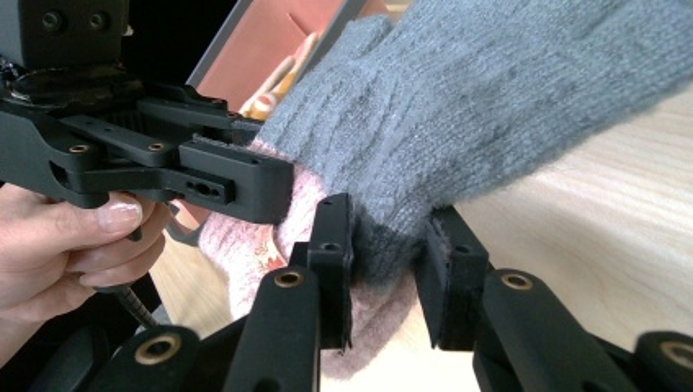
> Is the spot at pixel (484, 64) farther from the camera than the spot at pixel (69, 231), or is it the other way around?
The spot at pixel (69, 231).
> How far is the spot at pixel (363, 28) located from the spot at pixel (46, 136)? In mm, please.
116 mm.
> How far from the camera would you say the spot at pixel (440, 242) is? In mm, please.
78 mm.
> What's the front-to-back distance from the spot at pixel (432, 306) to the spot at pixel (46, 136), relative to the camera? In mm, please.
38 mm.
> What's the distance to the spot at pixel (306, 142) from the camera position? In mm, please.
117 mm.
> Depth reading at the spot at pixel (363, 28)? In mm, please.
133 mm.
> What distance is there between the spot at pixel (484, 64) and the spot at pixel (440, 242)? In mm, please.
45 mm.
